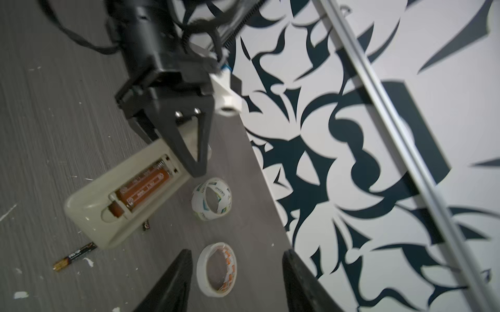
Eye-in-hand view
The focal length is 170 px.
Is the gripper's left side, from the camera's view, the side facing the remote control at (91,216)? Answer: yes
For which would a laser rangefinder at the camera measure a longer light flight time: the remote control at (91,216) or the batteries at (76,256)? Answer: the batteries
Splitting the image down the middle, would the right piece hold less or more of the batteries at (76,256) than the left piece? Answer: less
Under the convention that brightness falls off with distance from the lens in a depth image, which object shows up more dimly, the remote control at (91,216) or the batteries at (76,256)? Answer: the batteries
